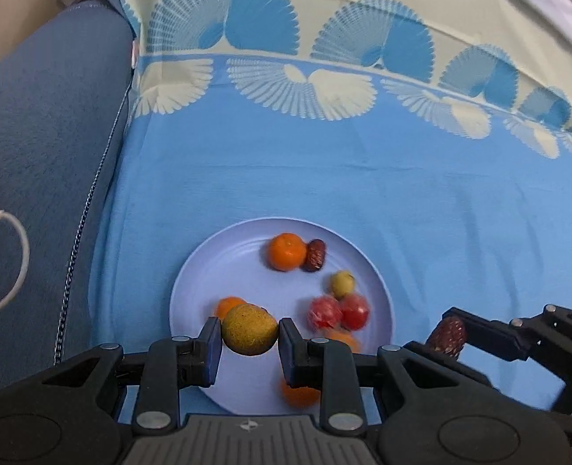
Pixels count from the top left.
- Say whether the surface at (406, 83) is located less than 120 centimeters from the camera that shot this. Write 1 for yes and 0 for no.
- 1
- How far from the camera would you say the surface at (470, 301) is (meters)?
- 0.334 meters.
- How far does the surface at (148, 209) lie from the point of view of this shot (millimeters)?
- 338 millimeters.
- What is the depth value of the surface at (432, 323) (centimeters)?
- 30.9 centimeters.
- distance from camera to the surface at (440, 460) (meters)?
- 0.044 meters.
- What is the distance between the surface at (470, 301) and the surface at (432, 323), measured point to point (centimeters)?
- 7.0 centimeters.
